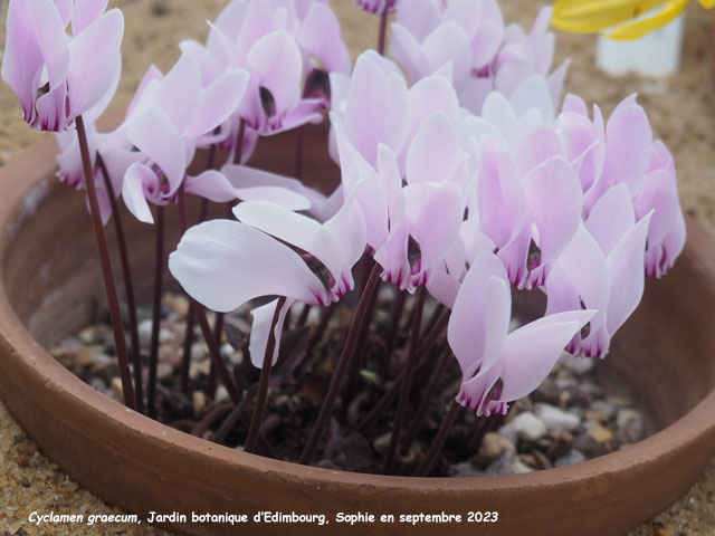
- lens-to-dark red flower stem @ 106,267 distance: 32 cm
- longest side of the reflexed petal @ 239,267: 3 cm
